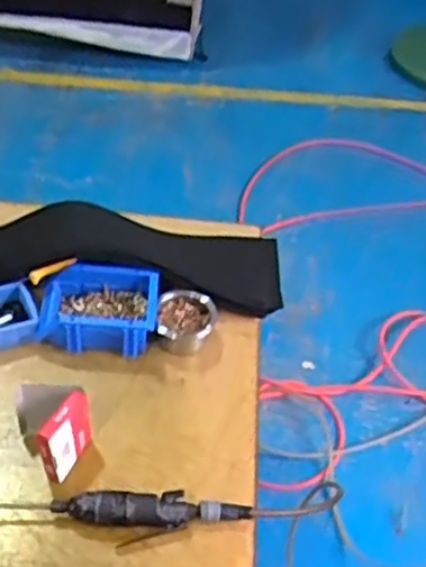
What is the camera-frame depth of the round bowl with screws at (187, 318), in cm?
119.9
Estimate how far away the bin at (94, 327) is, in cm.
119.5
